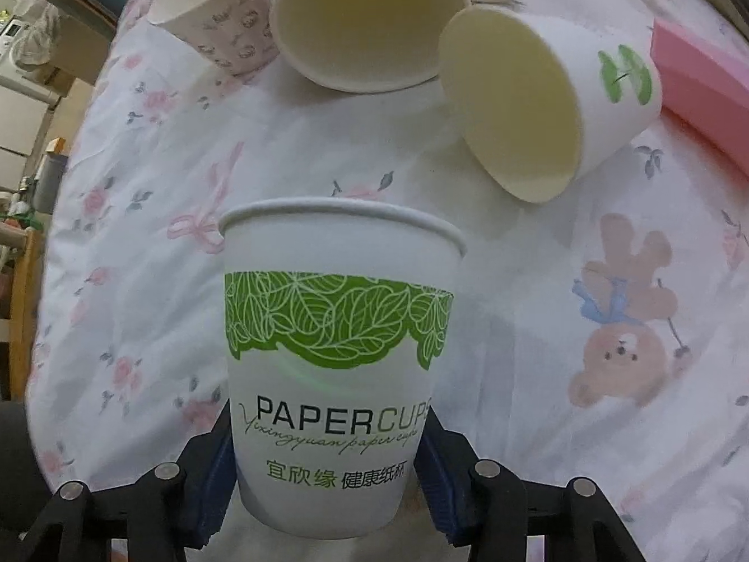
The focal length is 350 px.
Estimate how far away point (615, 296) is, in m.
0.097
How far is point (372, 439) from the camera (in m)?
0.076
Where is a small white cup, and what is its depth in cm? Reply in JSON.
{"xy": [339, 291], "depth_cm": 6.9}
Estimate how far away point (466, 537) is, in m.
0.062
